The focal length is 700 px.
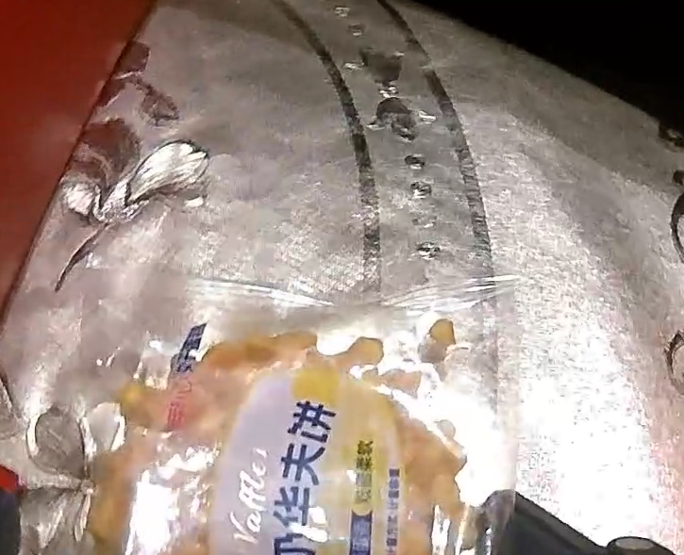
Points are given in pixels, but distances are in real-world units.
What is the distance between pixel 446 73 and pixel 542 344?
95mm

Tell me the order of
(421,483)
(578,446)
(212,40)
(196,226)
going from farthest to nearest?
(212,40)
(196,226)
(578,446)
(421,483)

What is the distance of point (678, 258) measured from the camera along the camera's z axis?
185 mm

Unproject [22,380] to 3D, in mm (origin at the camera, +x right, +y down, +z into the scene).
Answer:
(-81, 26, 164)

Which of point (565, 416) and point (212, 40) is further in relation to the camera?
point (212, 40)

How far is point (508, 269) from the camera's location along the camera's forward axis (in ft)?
0.597

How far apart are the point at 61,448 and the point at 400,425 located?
0.081 meters

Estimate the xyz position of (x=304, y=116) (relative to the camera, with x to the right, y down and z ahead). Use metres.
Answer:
(-0.011, -0.049, 0.207)

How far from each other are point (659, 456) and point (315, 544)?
0.090 metres

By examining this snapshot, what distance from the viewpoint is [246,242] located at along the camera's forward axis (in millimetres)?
185

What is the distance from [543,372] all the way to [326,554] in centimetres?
7.4

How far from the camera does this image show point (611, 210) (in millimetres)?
193

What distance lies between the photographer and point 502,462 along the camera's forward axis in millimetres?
153

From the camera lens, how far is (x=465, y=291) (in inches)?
7.01

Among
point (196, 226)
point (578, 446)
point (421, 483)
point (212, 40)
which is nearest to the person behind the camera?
point (421, 483)

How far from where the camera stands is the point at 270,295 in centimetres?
17.6

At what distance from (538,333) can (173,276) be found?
0.312 ft

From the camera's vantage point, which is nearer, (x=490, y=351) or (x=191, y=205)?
(x=490, y=351)

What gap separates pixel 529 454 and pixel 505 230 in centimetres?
6.2

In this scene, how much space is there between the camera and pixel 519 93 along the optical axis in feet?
0.703

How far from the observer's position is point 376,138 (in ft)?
0.667

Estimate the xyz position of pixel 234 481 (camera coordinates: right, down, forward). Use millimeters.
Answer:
(-21, 40, 131)

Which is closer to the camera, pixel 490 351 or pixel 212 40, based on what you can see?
pixel 490 351
